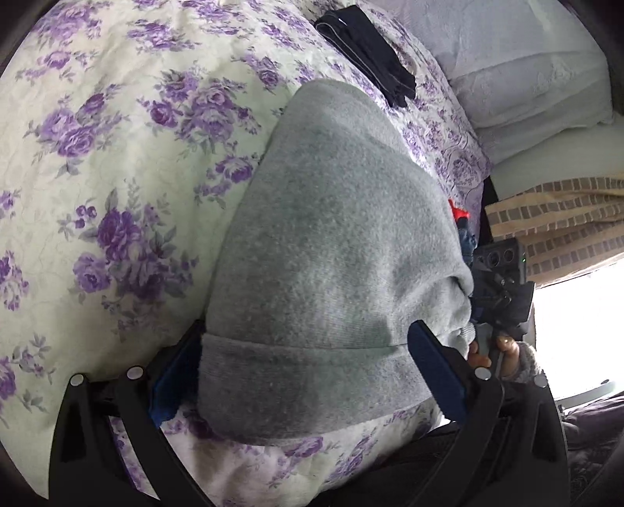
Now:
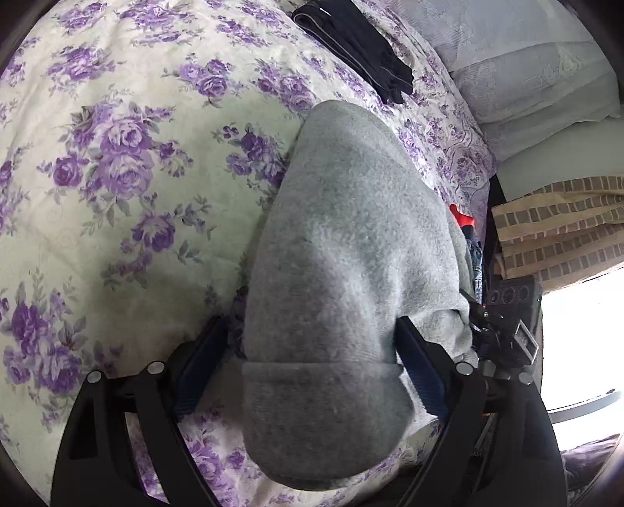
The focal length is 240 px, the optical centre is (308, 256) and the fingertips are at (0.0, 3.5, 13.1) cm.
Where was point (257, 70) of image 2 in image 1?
[297, 69]
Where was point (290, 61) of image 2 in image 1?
[320, 65]
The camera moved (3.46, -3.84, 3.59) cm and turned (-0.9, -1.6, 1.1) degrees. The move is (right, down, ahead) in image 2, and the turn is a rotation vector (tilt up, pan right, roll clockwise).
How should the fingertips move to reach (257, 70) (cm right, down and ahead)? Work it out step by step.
In image 1: (297, 69)
Lens distortion: too large to triangulate
Depth ~ 15.6 cm
Right of the camera ~ -4.4 cm
Down from the camera ~ -16.0 cm
From the fingertips = (right, down, depth) - fingertips = (-4.4, -16.0, 15.6) - (0.0, 3.5, 13.1) = (-4.4, -19.5, 2.5) cm
Would the fingertips close on that exact spot? no
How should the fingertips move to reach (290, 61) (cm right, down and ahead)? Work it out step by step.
In image 1: (320, 65)
Lens distortion: too large to triangulate
Depth ~ 19.0 cm
Right of the camera ~ -1.9 cm
Down from the camera ~ -20.5 cm
From the fingertips = (right, down, depth) - fingertips = (-1.9, -20.5, 19.0) - (0.0, 3.5, 13.1) = (-1.9, -24.0, 5.9) cm
Would the fingertips close on that exact spot? no
